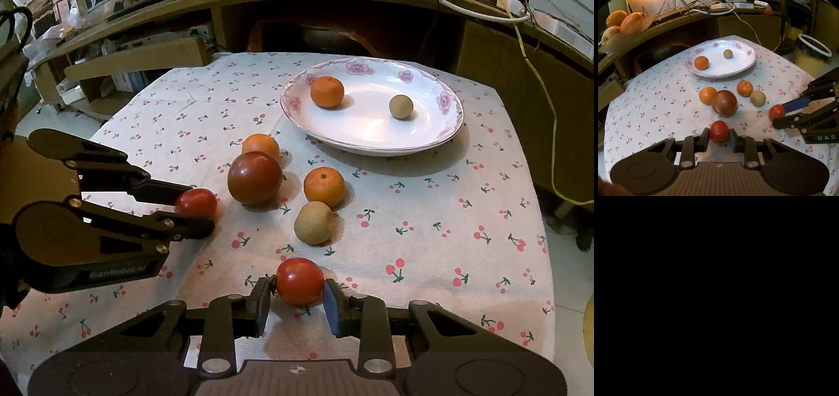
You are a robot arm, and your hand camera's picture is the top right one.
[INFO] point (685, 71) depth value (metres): 0.287
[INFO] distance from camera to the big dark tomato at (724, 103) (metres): 0.173
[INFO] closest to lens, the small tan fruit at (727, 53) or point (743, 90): point (743, 90)
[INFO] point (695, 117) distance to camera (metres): 0.199
